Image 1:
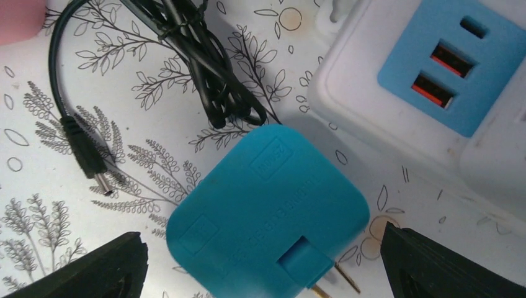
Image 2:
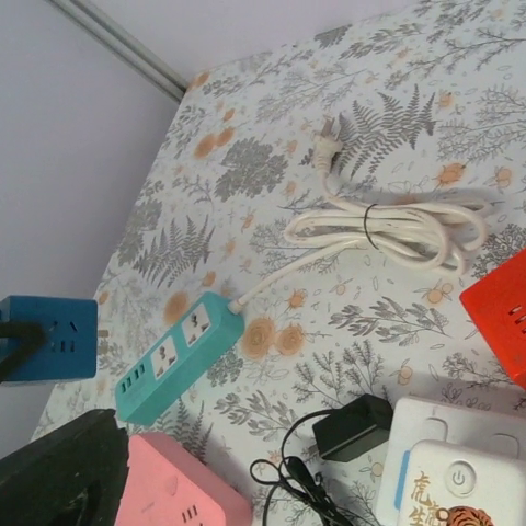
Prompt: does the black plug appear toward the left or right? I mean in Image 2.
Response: right

